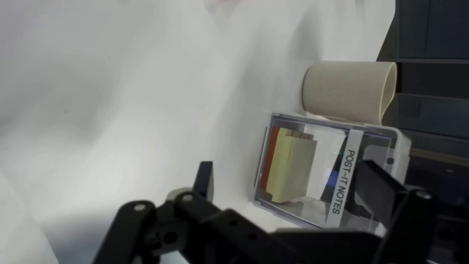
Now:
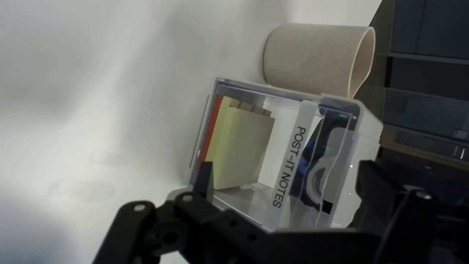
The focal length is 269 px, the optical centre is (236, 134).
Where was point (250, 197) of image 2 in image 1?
[302, 208]
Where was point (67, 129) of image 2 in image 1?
[185, 164]
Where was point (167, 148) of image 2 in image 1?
[240, 172]
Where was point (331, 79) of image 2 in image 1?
[363, 106]
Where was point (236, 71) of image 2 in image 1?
[284, 105]
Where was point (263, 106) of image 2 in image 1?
[304, 130]
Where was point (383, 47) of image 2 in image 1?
[391, 53]
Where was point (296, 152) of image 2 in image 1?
[348, 170]
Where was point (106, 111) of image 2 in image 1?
[206, 148]
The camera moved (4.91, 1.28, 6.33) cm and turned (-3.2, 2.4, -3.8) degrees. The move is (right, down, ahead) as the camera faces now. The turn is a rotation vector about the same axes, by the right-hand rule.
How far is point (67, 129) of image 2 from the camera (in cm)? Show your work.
Same point in image 1: (185, 164)
Lens distortion: small
Without the rotation = (185, 164) rotated by (3.2, -2.4, 3.8) degrees = (172, 145)
Parallax in x = 172 - 67 = 105 px
Pixels from centre = 172 - 236 = -64 px
Depth = (focal length · move right - pixels from centre · move ahead) / parallax = (269 · 4.91 - (-64) · 6.33) / 105 = (1320.79 - (-405.12)) / 105 = 1725.91 / 105 = 16.4 cm
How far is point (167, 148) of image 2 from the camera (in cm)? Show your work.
Same point in image 1: (240, 172)
Lens distortion: small
Without the rotation = (240, 172) rotated by (3.2, -2.4, 3.8) degrees = (227, 157)
Parallax in x = 227 - 167 = 60 px
Pixels from centre = 227 - 236 = -9 px
Depth = (focal length · move right - pixels from centre · move ahead) / parallax = (269 · 4.91 - (-9) · 6.33) / 60 = (1320.79 - (-56.97)) / 60 = 1377.76 / 60 = 23.0 cm
